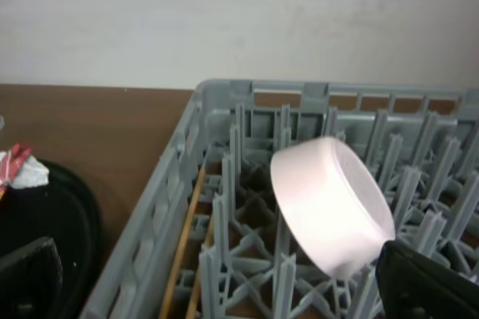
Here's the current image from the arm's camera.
the white bowl at column 335, row 210 offset left or right: 8.5 cm to the right.
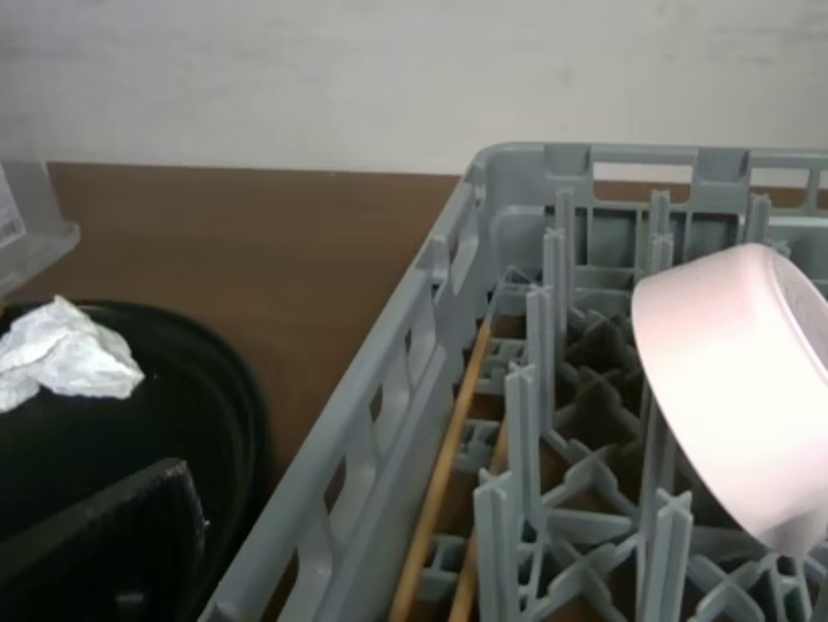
the white bowl at column 762, row 377 offset left or right: 8.2 cm to the right.
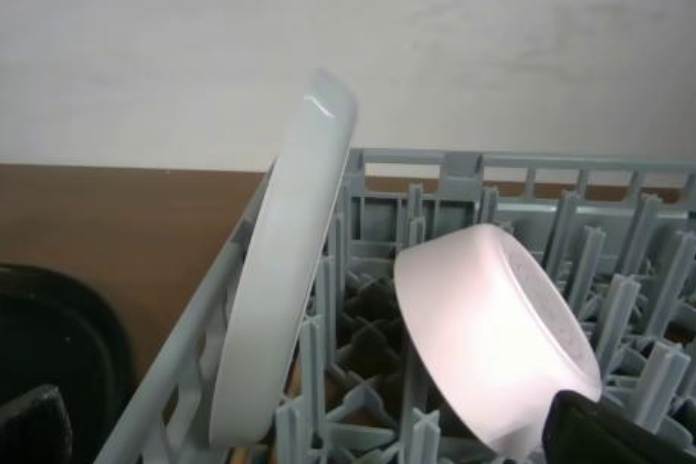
the white bowl at column 492, row 324 offset left or right: 8.2 cm to the right.
